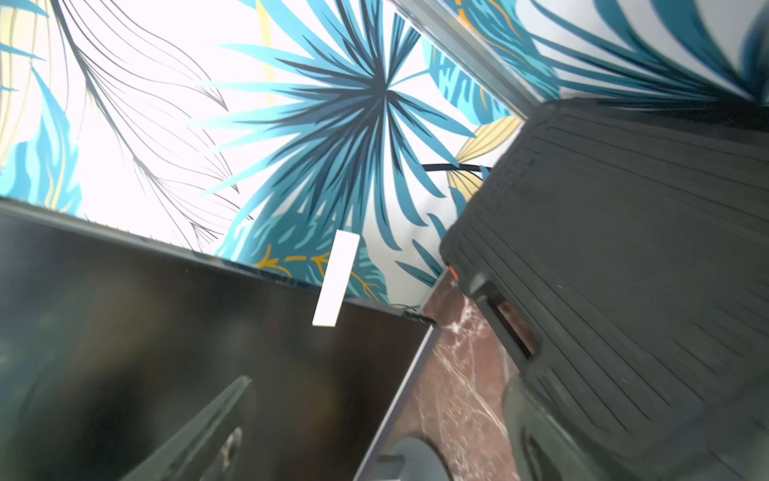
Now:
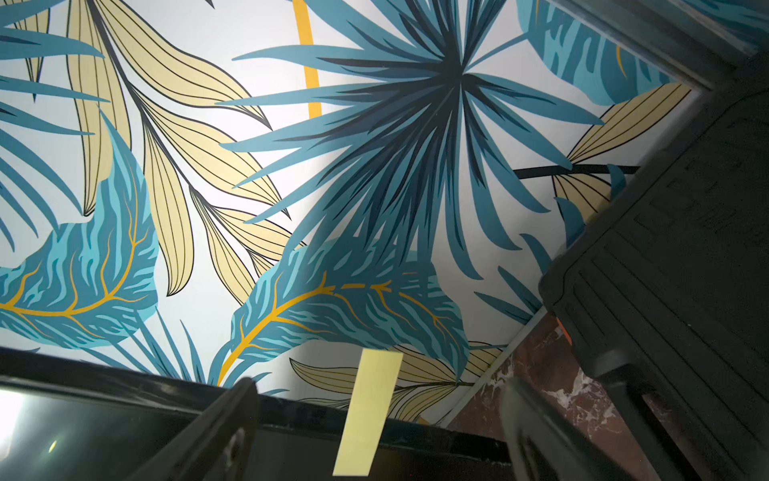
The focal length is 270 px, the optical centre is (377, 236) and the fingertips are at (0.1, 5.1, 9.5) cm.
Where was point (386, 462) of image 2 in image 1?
[347, 317]
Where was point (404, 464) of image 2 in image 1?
[358, 319]
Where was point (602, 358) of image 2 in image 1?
[473, 280]
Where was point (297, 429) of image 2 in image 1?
[294, 290]
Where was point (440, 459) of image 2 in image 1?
[383, 315]
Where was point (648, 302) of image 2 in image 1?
[495, 241]
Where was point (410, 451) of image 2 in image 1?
[362, 310]
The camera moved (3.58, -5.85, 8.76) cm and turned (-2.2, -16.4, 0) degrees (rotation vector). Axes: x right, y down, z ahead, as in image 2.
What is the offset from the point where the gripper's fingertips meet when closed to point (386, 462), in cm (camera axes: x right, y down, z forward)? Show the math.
In image 1: (347, 317)
Lens distortion: small
With the camera's turn undone = (347, 317) rotated by (2.2, 16.4, 0) degrees = (425, 306)
Disparity in y = 306 - 462 = -156 px
Pixels from centre = 306 - 236 = 70 px
Depth = (focal length · move down - pixels from centre · move ahead) / disparity = (270 · (-5.85) - 70 · 8.76) / (-156) = (-1579.5 - 613.2) / (-156) = -2192.7 / (-156) = 14.1 cm
Right of the camera ≈ 0.4 cm
Down from the camera ≈ 11.0 cm
From the fingertips = (right, down, depth) - fingertips = (0.4, 11.0, 14.1) - (0.1, 5.1, 9.5) = (0.3, 5.9, 4.6) cm
Between the fingers? no
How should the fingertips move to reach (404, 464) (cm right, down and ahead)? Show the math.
In image 1: (358, 319)
Lens distortion: small
With the camera's turn undone = (358, 319) rotated by (2.2, 16.4, 0) degrees = (436, 309)
Disparity in y = 309 - 464 = -155 px
Pixels from centre = 309 - 236 = 73 px
Depth = (focal length · move down - pixels from centre · move ahead) / disparity = (270 · (-5.85) - 73 · 8.76) / (-155) = (-1579.5 - 639.48) / (-155) = -2218.98 / (-155) = 14.3 cm
Right of the camera ≈ 1.4 cm
Down from the camera ≈ 11.3 cm
From the fingertips = (right, down, depth) - fingertips = (1.4, 11.3, 14.3) - (0.1, 5.1, 9.5) = (1.3, 6.2, 4.8) cm
Between the fingers? no
